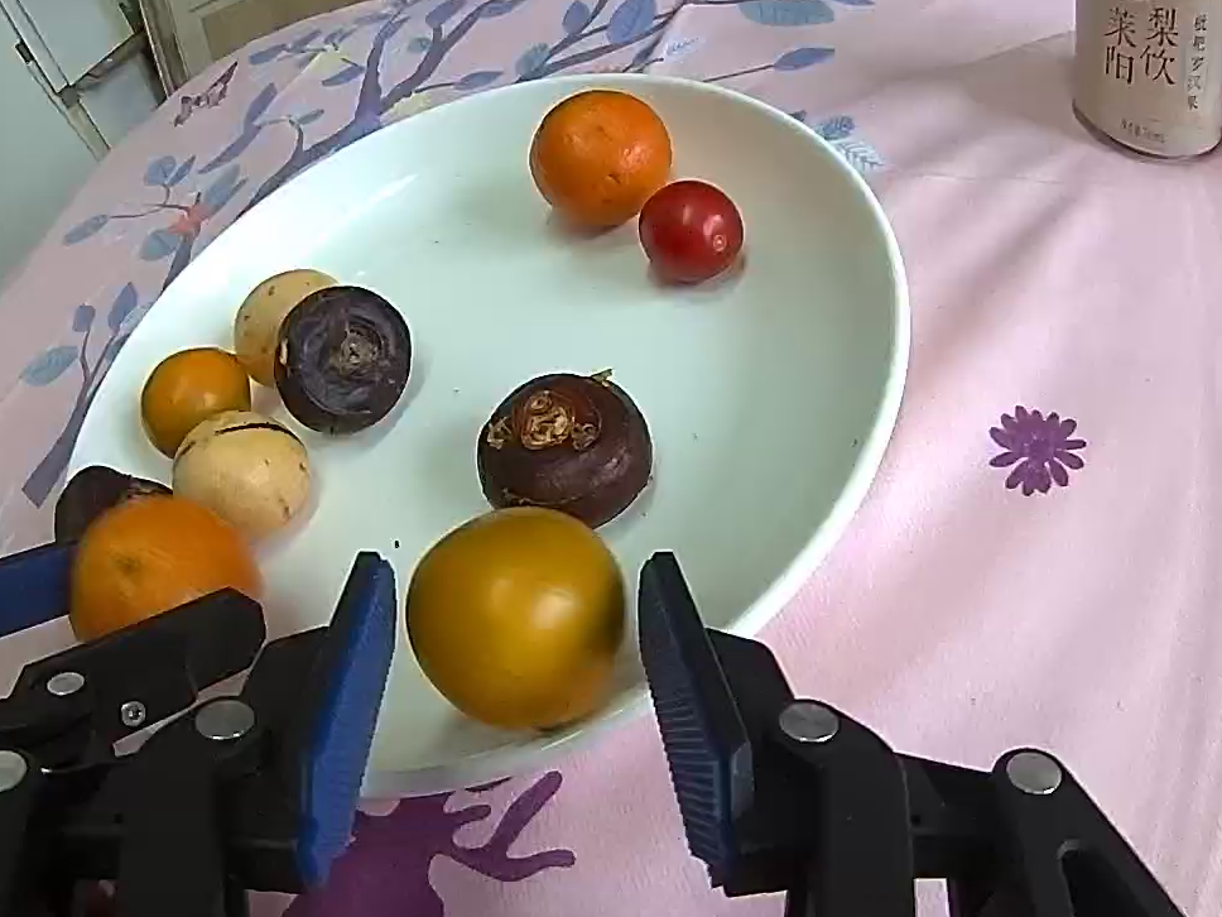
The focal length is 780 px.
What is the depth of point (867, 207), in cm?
18.1
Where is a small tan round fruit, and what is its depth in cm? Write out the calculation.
Position in the image: (255, 335)
Endpoints: (244, 365), (303, 269)
Apparent span = √((303 - 244)² + (365 - 269)²) = 113 px
Actual span ≈ 3.6 cm
Distance = focal length · actual span / apparent span = 780 · 3.6 / 113 = 24.8 cm
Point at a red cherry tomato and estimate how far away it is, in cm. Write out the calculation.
Position in the image: (689, 226)
Endpoints: (667, 184), (713, 276)
Apparent span = √((713 - 667)² + (276 - 184)²) = 103 px
Actual span ≈ 2.9 cm
Distance = focal length · actual span / apparent span = 780 · 2.9 / 103 = 22.0 cm
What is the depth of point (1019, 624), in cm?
13.4
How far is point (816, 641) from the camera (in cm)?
15.1
